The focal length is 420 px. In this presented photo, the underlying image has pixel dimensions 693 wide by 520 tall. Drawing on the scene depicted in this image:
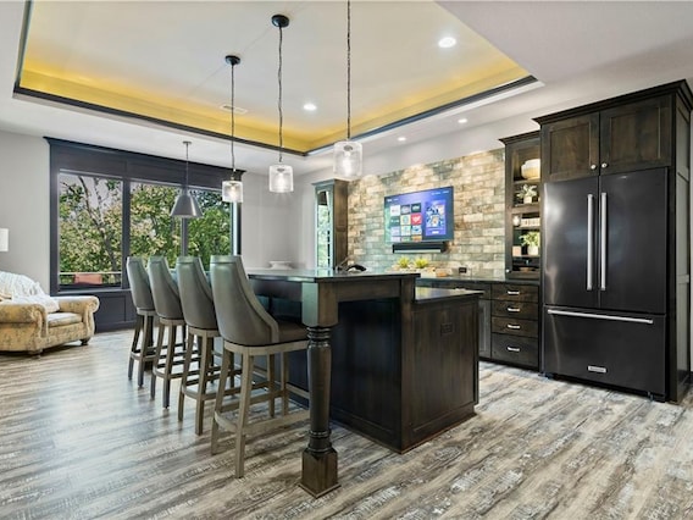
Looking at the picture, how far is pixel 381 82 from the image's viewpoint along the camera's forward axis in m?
4.77

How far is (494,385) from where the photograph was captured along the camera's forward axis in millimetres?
3714

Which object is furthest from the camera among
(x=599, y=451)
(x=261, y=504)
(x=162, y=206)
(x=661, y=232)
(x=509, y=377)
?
(x=162, y=206)

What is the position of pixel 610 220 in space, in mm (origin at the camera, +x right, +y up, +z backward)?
(2245, 336, -3466)

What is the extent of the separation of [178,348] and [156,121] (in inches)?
113

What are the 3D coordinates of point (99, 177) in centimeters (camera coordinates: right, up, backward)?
(-377, 126, -655)

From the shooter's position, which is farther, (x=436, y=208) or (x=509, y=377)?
(x=436, y=208)

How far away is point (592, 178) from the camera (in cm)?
358

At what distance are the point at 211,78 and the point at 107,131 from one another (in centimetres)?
184

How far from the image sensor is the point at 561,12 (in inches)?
108

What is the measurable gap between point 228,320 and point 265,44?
279 cm

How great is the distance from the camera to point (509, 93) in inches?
164

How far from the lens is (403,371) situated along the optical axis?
2.40 metres

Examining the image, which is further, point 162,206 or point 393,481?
point 162,206

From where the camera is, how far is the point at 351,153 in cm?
317

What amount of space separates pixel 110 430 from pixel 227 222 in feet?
18.5

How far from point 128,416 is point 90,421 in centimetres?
23

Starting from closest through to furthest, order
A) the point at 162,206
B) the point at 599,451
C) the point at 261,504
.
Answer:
the point at 261,504, the point at 599,451, the point at 162,206

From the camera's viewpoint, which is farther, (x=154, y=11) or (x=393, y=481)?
(x=154, y=11)

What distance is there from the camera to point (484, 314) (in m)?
4.55

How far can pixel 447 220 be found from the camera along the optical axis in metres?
5.52

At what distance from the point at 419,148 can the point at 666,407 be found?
13.8ft

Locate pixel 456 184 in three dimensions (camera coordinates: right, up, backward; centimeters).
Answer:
(146, 99, -544)
